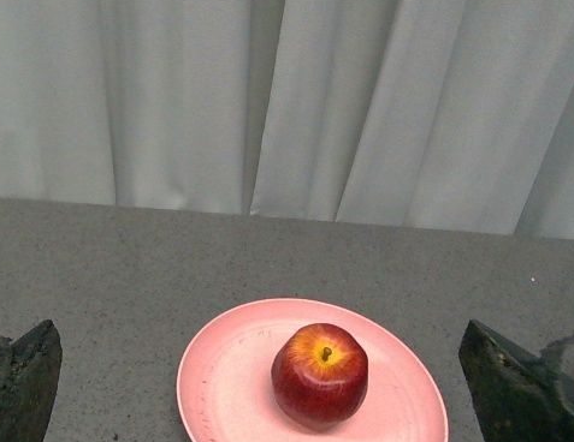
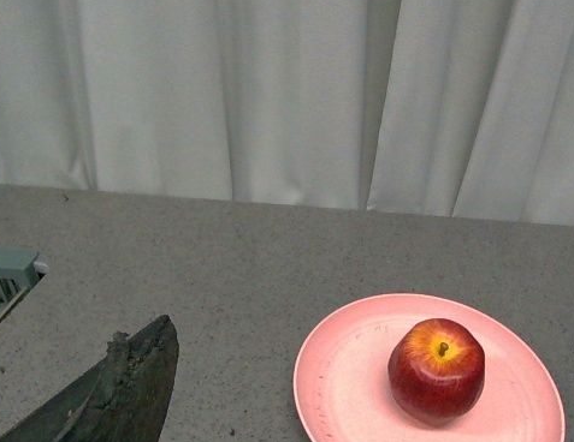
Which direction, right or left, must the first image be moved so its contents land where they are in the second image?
right

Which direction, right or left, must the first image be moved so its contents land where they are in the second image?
right

